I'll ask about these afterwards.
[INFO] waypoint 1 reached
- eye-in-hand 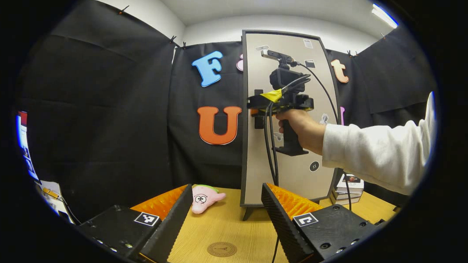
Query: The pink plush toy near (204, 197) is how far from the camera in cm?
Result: Approx. 59.5 cm.
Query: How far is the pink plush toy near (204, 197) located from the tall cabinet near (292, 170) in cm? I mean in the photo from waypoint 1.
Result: Approx. 42.2 cm.
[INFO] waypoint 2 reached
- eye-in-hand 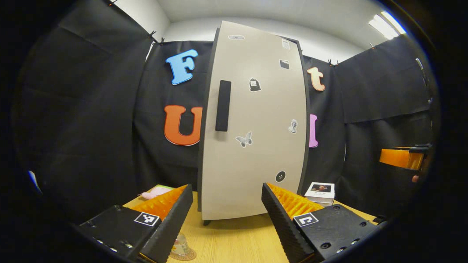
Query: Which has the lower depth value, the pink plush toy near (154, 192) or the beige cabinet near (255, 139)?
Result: The beige cabinet.
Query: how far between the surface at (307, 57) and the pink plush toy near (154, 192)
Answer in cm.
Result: Approx. 158.6 cm.
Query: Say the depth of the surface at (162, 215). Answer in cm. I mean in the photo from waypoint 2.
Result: Approx. 7.7 cm.
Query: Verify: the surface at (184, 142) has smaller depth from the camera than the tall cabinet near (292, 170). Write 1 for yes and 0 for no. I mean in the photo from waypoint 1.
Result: 0
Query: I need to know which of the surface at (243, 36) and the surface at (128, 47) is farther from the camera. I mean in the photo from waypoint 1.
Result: The surface at (128, 47).
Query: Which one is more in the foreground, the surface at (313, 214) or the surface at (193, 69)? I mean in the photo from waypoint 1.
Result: The surface at (313, 214).
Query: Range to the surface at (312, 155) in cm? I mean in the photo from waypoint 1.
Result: Approx. 44.4 cm.
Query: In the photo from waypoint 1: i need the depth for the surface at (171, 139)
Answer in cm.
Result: Approx. 99.1 cm.
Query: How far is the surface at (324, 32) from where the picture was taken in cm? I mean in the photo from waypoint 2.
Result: Approx. 107.8 cm.
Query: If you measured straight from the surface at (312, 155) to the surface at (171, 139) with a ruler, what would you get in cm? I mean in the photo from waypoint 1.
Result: Approx. 93.9 cm.
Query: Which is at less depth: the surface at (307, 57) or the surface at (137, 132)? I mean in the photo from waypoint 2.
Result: The surface at (137, 132).
